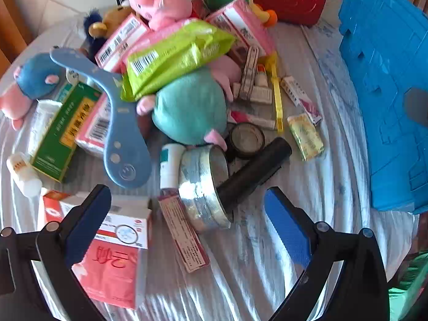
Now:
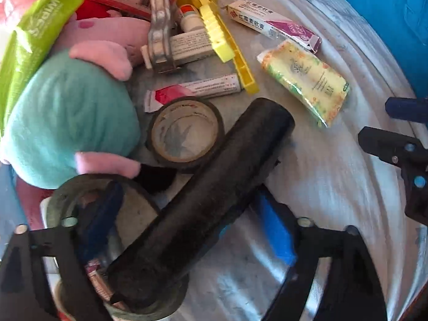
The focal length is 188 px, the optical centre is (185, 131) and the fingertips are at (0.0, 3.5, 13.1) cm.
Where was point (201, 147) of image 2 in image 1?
[250, 149]
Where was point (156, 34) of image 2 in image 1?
[246, 81]
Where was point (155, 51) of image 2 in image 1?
[243, 91]
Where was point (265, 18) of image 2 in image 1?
[299, 96]
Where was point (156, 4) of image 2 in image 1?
[250, 60]
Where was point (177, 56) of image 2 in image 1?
[251, 98]
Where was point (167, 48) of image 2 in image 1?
[250, 93]
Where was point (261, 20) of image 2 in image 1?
[297, 96]
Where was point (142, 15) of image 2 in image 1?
[235, 58]
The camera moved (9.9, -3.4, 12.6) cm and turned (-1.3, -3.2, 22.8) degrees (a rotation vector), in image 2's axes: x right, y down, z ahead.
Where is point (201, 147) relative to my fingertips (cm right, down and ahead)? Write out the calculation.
Same point in image 1: (250, 149)
Lens distortion: too large to triangulate
Depth ≈ 12.0 cm
Right of the camera = (x − centre x) × depth / focal length = (201 − 185) × 12.0 / 188 = 1.0 cm
Down from the camera = (y − centre y) × depth / focal length = (147 − 131) × 12.0 / 188 = 1.0 cm
Offset = (right, down, depth) − fingertips = (1.0, 1.0, 12.0) − (0.0, 3.5, 13.1) = (1.0, -2.5, -1.1) cm
Between the fingers? no
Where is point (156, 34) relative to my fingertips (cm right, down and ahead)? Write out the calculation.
Same point in image 1: (246, 81)
Lens distortion: too large to triangulate
Depth ≈ 14.2 cm
Right of the camera ≈ -2.5 cm
Down from the camera ≈ -8.2 cm
Offset = (right, down, depth) − fingertips = (-2.5, -8.2, 14.2) − (0.0, 3.5, 13.1) = (-2.5, -11.7, 1.1) cm
Between the fingers? no
